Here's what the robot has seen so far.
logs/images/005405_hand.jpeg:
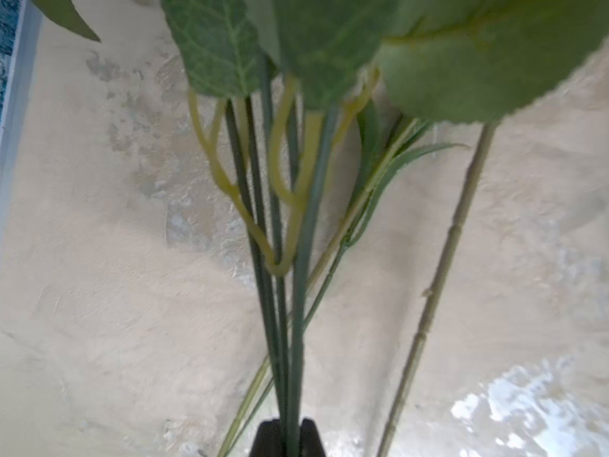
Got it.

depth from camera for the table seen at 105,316 Roughly 16.3 centimeters.
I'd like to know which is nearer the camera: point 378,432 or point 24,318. Point 378,432.
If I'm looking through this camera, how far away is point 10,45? Roughly 22.1 centimeters.
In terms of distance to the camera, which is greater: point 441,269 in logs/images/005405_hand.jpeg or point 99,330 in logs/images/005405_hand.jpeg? Point 99,330 in logs/images/005405_hand.jpeg.
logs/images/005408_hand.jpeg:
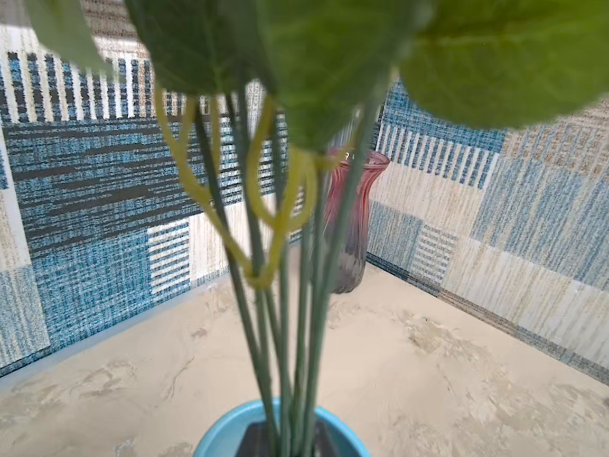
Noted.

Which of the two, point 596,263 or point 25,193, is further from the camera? Point 596,263.
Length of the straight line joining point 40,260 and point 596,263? Roughly 75.6 centimeters.
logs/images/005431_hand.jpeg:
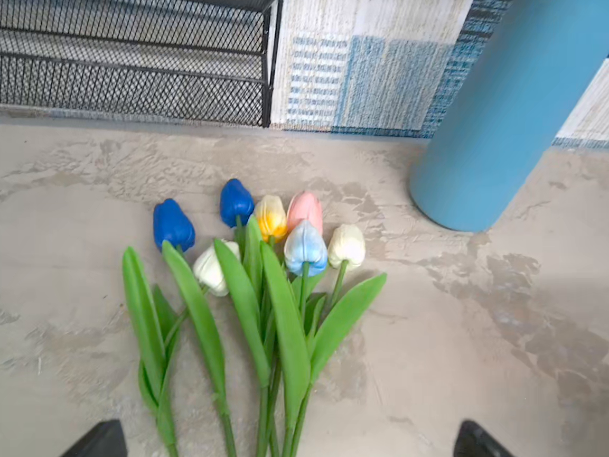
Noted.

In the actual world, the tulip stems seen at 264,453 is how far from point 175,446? Roughly 5.8 centimeters.
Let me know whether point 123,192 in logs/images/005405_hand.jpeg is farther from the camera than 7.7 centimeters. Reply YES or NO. YES.
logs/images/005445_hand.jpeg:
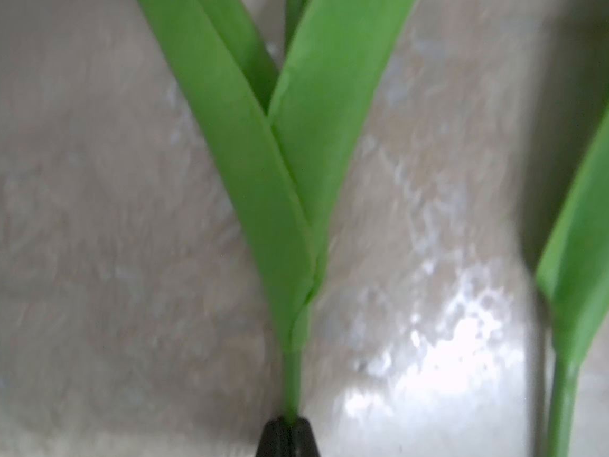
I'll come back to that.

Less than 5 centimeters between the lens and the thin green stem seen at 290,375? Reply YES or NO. NO.
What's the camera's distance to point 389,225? Roughly 8.6 centimeters.
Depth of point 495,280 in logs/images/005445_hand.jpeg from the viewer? Roughly 8.9 centimeters.
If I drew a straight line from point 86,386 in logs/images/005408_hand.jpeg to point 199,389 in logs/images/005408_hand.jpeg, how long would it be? Roughly 12.3 centimeters.
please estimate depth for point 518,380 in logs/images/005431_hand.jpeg Roughly 29.5 centimeters.
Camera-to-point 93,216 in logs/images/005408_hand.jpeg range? Roughly 42.7 centimeters.
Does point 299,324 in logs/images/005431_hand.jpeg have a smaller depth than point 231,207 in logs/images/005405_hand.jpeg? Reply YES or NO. NO.
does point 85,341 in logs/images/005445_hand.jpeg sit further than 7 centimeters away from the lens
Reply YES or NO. YES.
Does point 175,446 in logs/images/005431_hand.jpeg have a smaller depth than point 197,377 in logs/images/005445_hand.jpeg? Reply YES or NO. NO.
